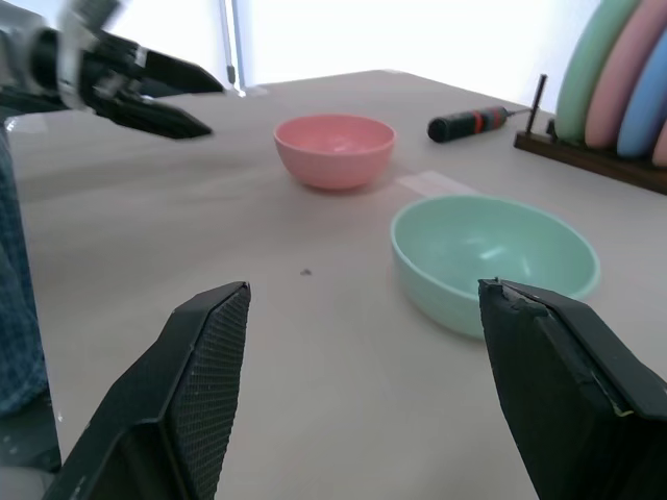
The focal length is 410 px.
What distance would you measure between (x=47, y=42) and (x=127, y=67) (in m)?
0.06

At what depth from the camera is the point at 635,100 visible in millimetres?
439

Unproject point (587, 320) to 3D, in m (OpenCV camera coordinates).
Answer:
(0.045, 0.012, 0.070)

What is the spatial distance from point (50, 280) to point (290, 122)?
275 mm

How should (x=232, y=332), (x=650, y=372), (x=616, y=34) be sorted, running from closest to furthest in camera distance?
(x=650, y=372), (x=232, y=332), (x=616, y=34)

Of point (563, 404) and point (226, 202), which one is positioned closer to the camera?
point (563, 404)

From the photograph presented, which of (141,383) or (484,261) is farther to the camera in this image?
(484,261)

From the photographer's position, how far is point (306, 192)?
435 mm

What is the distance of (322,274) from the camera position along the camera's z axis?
0.33 meters

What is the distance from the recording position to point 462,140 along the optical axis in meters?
0.59

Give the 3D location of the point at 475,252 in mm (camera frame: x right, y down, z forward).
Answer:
(117, 1, 324)

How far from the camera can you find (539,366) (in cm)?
7.1

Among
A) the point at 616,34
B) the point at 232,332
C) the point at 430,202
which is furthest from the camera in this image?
the point at 616,34

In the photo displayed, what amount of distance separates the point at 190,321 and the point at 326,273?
0.834 feet

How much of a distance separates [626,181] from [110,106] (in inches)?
22.19

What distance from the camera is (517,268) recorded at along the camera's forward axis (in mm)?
311

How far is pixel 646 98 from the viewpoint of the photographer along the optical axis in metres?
0.43

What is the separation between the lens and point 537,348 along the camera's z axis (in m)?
0.07

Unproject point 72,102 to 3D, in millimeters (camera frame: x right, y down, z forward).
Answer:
(-210, -122, 336)

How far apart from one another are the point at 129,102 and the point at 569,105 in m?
0.49

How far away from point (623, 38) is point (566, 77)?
6.8cm

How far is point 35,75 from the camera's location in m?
0.32
